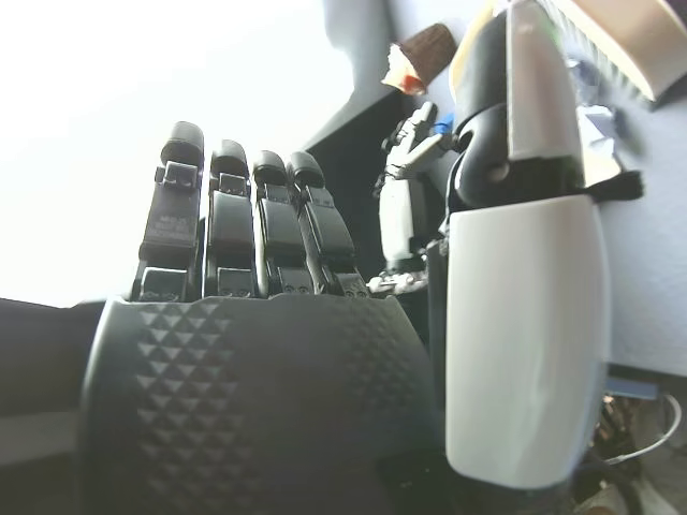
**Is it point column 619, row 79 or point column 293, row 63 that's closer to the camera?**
Point column 619, row 79

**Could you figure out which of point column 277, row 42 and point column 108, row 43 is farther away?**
Point column 277, row 42

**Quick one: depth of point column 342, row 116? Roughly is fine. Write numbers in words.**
Twenty-four inches

